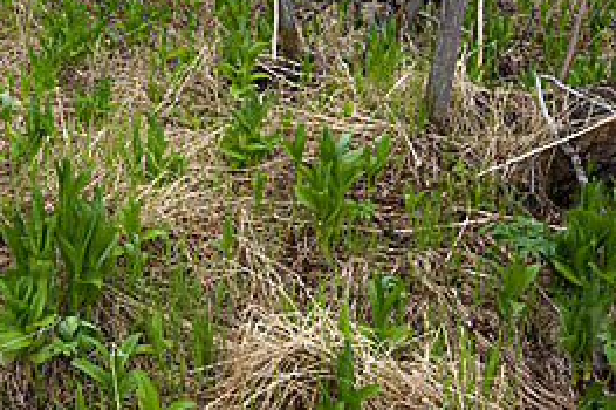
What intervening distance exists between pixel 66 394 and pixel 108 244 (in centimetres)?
45

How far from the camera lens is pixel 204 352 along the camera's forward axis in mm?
2552

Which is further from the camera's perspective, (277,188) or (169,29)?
(169,29)

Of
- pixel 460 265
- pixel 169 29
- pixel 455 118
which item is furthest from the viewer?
pixel 169 29

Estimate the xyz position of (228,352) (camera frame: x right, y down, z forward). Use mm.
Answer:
(-245, 444, 2634)

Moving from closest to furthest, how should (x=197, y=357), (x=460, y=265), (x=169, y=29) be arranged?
(x=197, y=357) → (x=460, y=265) → (x=169, y=29)

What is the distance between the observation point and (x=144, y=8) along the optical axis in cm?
532

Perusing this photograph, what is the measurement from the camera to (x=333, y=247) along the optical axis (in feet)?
10.4

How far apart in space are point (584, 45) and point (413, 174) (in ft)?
6.74

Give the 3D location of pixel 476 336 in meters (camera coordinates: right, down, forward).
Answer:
(0.51, 0.40, 2.82)

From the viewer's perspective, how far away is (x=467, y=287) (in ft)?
9.97

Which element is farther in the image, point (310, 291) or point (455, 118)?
point (455, 118)

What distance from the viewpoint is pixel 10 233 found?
8.27ft

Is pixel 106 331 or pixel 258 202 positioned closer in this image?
pixel 106 331

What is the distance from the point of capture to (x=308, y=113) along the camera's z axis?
3.82 m

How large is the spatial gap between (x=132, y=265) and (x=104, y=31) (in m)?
2.54

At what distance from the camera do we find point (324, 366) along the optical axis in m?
2.56

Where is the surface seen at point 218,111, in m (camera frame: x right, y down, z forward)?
(-0.41, -0.43, 3.95)

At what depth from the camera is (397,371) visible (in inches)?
99.5

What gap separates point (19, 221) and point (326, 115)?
5.39 feet

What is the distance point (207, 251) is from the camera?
304 cm

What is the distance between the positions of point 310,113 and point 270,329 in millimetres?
1378

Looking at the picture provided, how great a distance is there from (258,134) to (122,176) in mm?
598
